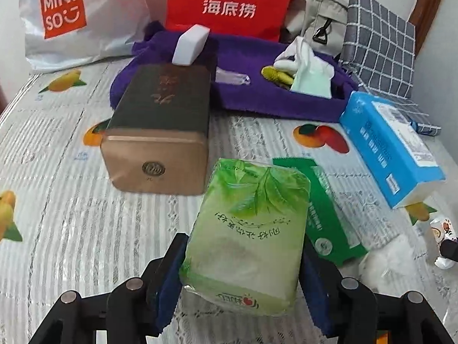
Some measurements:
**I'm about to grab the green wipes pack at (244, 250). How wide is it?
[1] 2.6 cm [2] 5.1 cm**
[2] 5.1 cm

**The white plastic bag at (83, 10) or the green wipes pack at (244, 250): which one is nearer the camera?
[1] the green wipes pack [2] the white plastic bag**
[1] the green wipes pack

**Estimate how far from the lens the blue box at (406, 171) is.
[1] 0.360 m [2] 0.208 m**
[2] 0.208 m

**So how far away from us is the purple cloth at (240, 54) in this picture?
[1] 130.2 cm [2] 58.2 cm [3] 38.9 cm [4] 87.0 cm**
[3] 38.9 cm

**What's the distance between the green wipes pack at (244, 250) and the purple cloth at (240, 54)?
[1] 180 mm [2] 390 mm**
[2] 390 mm

